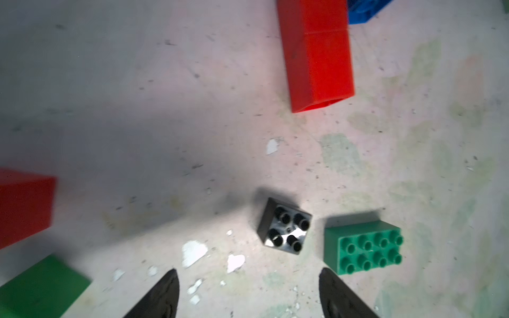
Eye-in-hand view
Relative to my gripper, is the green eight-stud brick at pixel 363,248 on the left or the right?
right
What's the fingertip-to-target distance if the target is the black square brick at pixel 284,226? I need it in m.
0.046 m
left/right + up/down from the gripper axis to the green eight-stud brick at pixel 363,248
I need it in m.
0.094 m right, 0.031 m down
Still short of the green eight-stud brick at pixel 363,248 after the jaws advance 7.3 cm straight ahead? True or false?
false
